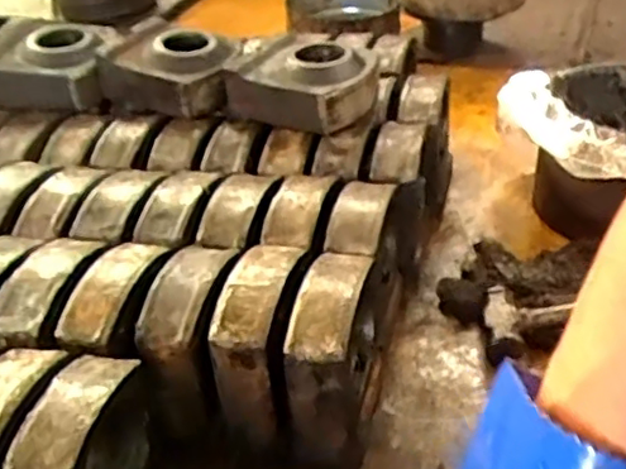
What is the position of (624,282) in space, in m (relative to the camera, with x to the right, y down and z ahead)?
(0.135, 0.021, 0.317)

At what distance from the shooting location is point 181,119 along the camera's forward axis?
110.6 centimetres

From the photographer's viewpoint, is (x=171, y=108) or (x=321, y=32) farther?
(x=321, y=32)

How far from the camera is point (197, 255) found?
2.679ft

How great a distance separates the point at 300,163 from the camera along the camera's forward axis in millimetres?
1022

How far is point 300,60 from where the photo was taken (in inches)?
42.50

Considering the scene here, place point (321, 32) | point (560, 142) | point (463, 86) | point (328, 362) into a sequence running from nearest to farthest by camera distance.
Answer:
1. point (328, 362)
2. point (560, 142)
3. point (321, 32)
4. point (463, 86)

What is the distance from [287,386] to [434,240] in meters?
0.48

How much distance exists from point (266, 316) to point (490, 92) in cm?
107.6

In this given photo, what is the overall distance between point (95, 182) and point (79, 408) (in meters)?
0.42

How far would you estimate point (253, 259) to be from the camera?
0.79 m

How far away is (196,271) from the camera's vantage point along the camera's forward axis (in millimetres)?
786

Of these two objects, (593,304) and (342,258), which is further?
(342,258)

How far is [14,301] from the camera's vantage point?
0.78 m

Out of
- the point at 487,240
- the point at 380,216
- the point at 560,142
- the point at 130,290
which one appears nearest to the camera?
the point at 130,290

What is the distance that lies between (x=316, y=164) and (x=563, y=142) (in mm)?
336

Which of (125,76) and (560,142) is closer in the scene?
(560,142)

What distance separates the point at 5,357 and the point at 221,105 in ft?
1.93

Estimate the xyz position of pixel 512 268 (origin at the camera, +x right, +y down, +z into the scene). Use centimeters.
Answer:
(28.2, 4.8, 103.4)

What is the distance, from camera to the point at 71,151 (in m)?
1.07

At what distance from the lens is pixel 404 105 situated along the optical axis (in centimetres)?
113.2

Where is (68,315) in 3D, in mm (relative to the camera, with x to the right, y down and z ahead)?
(-248, 83, 757)

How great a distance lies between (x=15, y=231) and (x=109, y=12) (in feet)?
4.91
